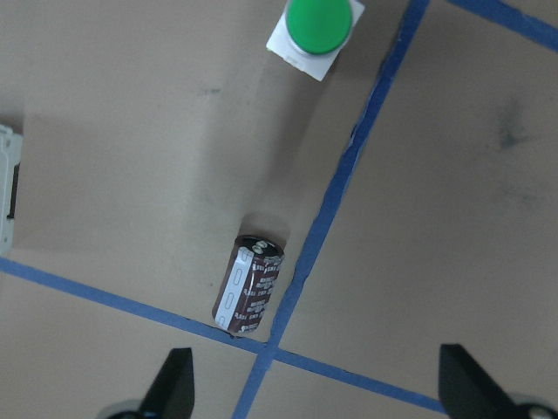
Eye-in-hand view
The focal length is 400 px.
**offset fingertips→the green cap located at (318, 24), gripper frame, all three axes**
Right: 0.002 m; up: 0.128 m; forward: 0.003 m

